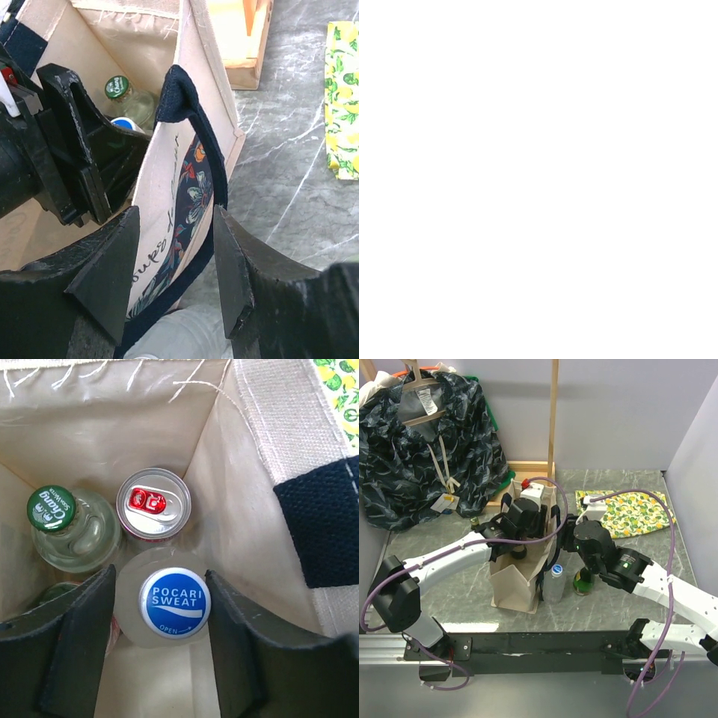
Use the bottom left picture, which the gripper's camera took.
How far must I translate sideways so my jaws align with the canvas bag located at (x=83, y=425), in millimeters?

Left by 42 millimeters

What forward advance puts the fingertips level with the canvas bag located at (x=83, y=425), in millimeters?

64 millimeters

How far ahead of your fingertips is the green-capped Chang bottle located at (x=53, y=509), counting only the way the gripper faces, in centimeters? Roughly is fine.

3 centimeters

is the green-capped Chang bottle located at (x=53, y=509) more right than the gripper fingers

No

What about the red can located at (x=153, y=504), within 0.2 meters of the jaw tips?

Yes

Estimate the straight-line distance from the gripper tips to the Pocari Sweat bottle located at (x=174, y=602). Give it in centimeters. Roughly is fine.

3 centimeters

